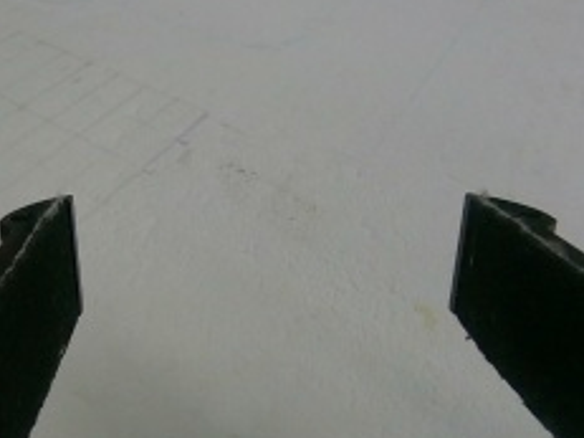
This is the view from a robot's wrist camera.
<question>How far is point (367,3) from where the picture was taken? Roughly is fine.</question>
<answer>0.34 m.</answer>
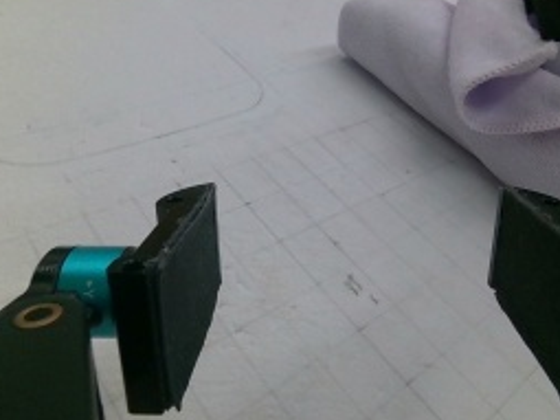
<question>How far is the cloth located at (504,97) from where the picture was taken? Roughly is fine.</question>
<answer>0.22 m.</answer>
